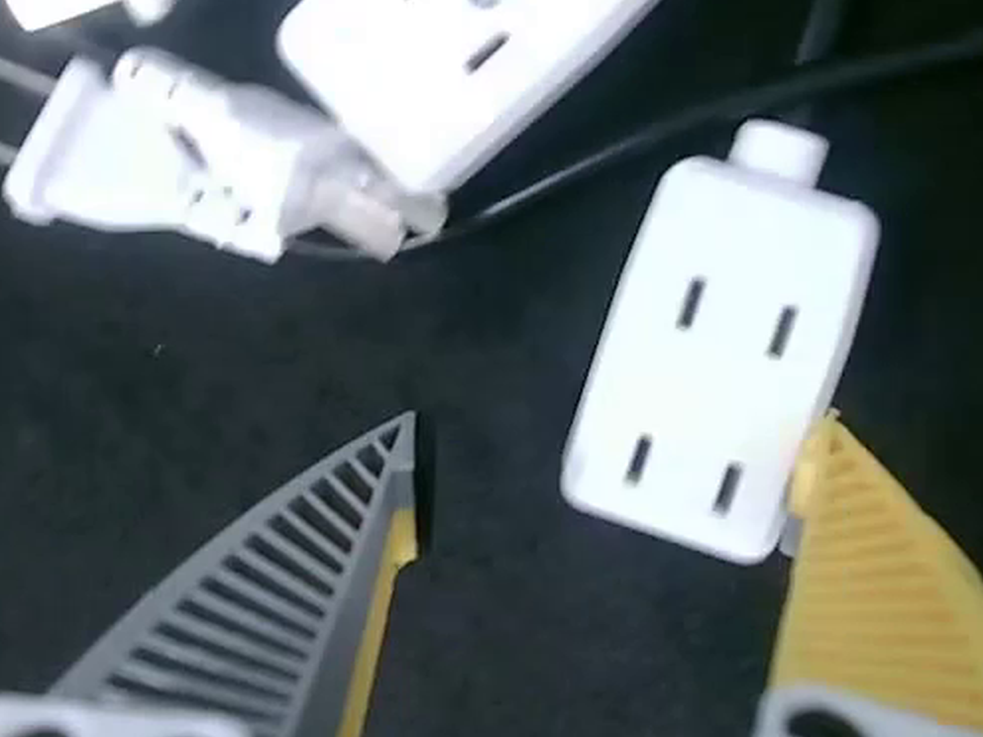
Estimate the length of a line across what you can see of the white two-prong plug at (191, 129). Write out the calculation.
Actual size ~ 2.5 cm
Edge pixels: (175, 230), (201, 69)
Size in pixels = sqrt((201 - 175)**2 + (230 - 69)**2) = 163 px
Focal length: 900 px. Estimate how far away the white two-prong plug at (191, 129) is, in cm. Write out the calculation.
Depth = focal length * actual size / size in pixels = 900 * 2.5 / 163 = 13.8 cm
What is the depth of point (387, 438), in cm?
12.1
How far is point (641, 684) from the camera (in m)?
0.157
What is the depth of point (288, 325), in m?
0.152
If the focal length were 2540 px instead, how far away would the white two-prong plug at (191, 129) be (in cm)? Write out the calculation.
Depth = focal length * actual size / size in pixels = 2540 * 2.5 / 163 = 39.0 cm
